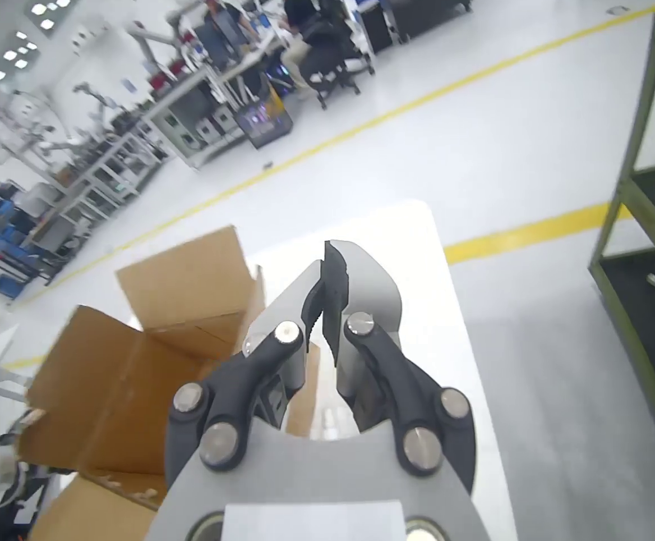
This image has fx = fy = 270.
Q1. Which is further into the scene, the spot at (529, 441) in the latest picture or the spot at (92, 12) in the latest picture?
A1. It would be the spot at (92, 12) in the latest picture.

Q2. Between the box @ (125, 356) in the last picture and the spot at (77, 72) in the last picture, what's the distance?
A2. Around 6.52 meters, point to point.

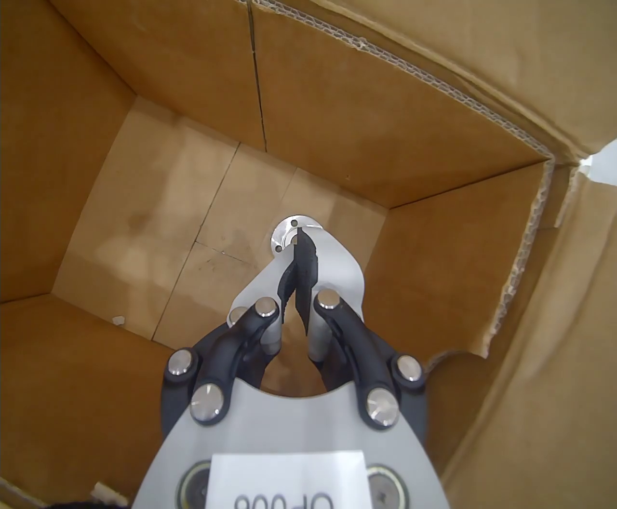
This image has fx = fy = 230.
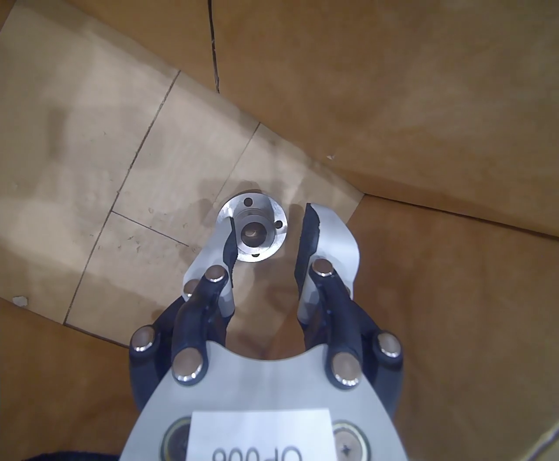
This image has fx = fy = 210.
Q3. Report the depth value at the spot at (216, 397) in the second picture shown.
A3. The camera is 0.06 meters from the spot at (216, 397) in the second picture shown.

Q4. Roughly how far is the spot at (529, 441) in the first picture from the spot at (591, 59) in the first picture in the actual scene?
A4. I'd say 2.10 meters.

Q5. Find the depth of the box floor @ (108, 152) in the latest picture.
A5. I'd say 0.14 meters.

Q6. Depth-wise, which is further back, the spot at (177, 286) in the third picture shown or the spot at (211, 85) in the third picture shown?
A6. Farther: the spot at (177, 286) in the third picture shown

